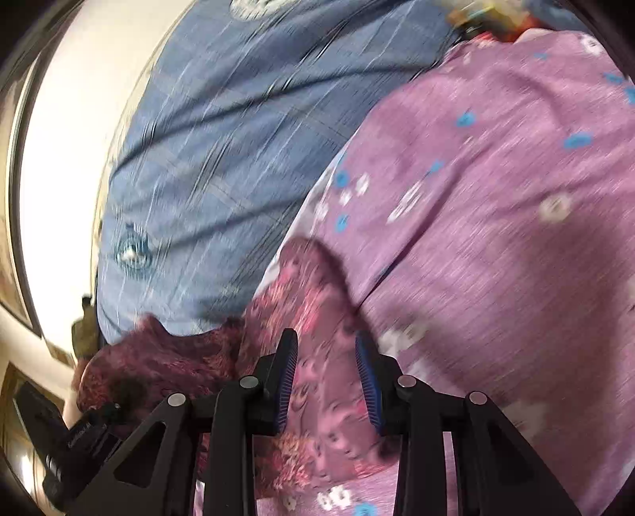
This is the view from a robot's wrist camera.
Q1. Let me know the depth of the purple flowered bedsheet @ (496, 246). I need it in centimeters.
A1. 10.8 cm or so.

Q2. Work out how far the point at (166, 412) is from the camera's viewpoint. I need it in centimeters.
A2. 5.6 cm, roughly.

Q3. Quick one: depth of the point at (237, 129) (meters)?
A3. Its depth is about 0.273 m.

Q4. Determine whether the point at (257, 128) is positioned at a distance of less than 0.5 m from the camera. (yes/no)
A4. Yes

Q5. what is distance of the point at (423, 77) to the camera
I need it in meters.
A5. About 0.194 m.

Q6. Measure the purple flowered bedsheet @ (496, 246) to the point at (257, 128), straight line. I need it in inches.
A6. They're about 11.7 in apart.

